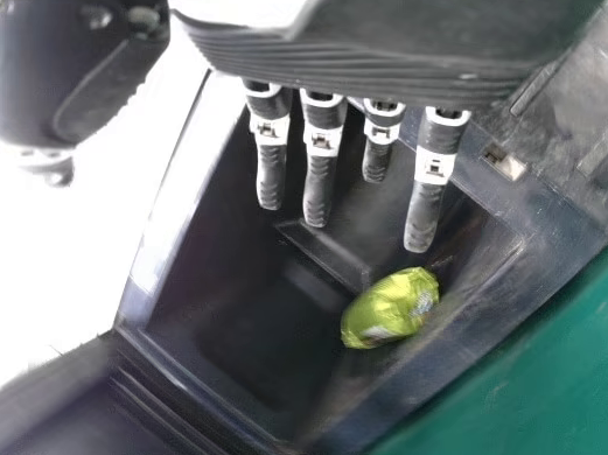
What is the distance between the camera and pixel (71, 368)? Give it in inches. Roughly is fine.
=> 14 inches.
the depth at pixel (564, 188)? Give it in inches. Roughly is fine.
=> 7 inches.
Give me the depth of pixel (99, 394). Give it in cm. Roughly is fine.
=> Close to 35 centimetres.
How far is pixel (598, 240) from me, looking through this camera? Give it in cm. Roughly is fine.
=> Roughly 21 centimetres.
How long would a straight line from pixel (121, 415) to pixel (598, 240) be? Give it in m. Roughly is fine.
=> About 0.38 metres, straight-line.
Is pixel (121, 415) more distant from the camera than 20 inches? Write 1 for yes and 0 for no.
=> 0
